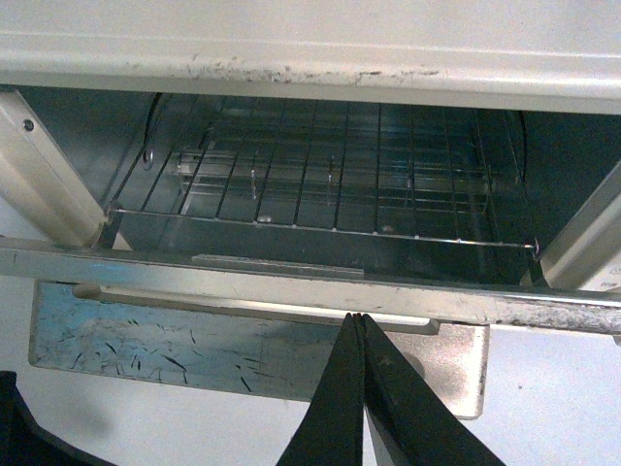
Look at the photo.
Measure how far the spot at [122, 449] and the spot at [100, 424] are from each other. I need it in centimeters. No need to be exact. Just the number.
2

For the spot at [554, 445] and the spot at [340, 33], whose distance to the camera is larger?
spot at [554, 445]

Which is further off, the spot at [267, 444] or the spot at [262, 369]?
spot at [267, 444]

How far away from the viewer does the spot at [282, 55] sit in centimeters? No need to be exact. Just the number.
11

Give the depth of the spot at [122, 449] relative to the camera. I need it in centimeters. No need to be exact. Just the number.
23

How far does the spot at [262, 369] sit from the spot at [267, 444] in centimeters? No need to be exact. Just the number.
11

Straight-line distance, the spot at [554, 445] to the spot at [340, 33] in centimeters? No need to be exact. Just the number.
26

